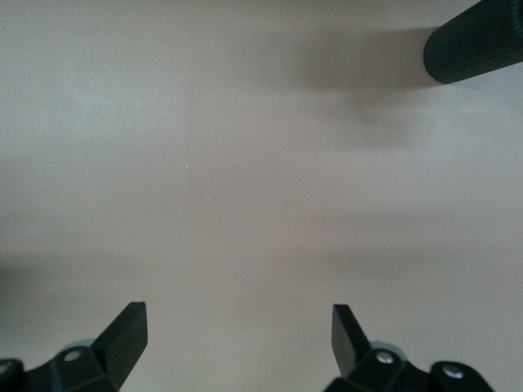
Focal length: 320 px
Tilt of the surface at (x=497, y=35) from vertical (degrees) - 4°
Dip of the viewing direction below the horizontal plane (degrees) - 80°
